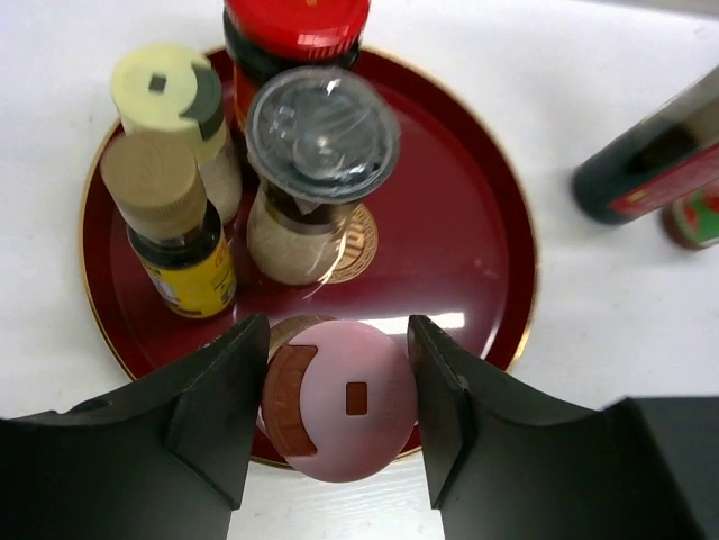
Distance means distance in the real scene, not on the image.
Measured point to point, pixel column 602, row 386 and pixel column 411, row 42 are 32.4 centimeters apart.
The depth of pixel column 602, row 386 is 32.8 centimeters.
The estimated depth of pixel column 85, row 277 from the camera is 24.1 centimeters.
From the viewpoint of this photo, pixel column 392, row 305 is 30.3 centimeters away.
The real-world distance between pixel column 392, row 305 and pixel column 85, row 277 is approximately 18.7 centimeters.
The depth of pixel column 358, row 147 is 17.9 centimeters.
